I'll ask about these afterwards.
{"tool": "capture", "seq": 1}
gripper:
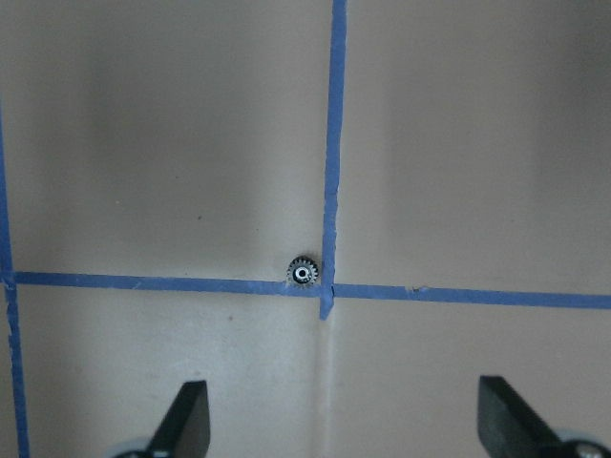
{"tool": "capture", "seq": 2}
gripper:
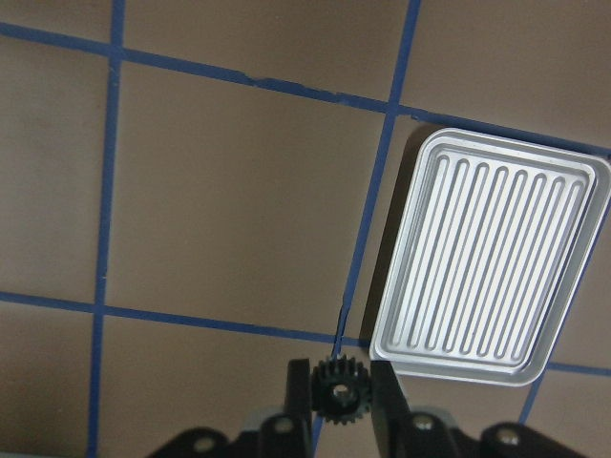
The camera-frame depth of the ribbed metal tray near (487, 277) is 45.7 cm.
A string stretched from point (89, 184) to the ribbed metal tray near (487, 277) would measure 39.6 cm.
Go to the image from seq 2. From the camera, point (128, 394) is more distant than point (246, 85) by 8.5 cm.
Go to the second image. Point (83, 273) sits 42.5 cm from the camera.
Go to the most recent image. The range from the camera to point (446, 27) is 38.2 cm.
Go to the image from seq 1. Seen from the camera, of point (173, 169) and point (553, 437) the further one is point (173, 169).
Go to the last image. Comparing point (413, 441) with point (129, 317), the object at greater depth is point (129, 317).
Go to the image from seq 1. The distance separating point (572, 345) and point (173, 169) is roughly 30.7 cm.
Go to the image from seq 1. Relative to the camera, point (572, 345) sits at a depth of 31.1 cm.
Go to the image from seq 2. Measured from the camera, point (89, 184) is 39.9 cm away.
